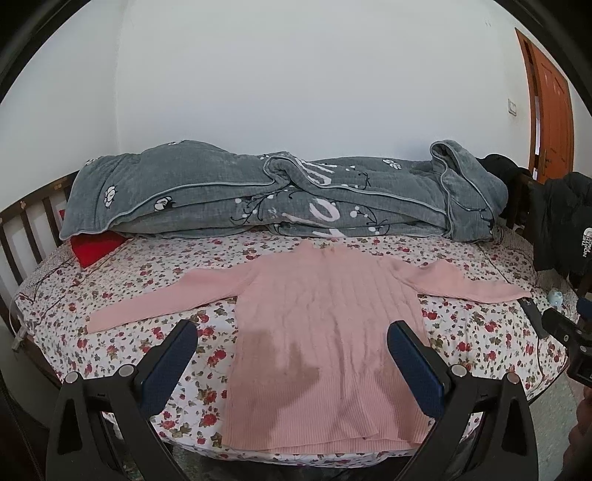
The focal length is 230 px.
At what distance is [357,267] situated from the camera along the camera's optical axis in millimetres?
536

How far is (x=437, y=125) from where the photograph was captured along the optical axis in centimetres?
78.9

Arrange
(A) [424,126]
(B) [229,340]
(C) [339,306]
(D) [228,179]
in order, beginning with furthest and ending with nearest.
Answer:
(A) [424,126], (D) [228,179], (C) [339,306], (B) [229,340]

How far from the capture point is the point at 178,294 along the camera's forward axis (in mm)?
454

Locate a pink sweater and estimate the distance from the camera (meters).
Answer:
(326, 326), 0.370 meters

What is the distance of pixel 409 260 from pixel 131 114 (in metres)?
1.392

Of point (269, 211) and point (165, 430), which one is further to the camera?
point (269, 211)

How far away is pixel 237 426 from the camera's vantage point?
245 millimetres

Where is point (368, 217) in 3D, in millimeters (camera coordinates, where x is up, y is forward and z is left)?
(124, 677, -237)

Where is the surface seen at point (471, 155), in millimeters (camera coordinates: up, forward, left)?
(393, 612, -693)

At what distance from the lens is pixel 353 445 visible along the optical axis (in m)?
0.222

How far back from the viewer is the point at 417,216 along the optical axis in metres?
0.662

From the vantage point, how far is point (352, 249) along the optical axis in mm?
622

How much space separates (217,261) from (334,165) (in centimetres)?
55.4

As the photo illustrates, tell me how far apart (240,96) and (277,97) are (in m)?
0.162

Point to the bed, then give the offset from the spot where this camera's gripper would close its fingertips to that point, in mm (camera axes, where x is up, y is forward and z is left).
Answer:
(122,335), offset (-122, 211, 339)

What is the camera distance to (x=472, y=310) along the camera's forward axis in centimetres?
35.8

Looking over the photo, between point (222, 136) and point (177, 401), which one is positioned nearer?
point (177, 401)

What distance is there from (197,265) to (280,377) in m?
0.395
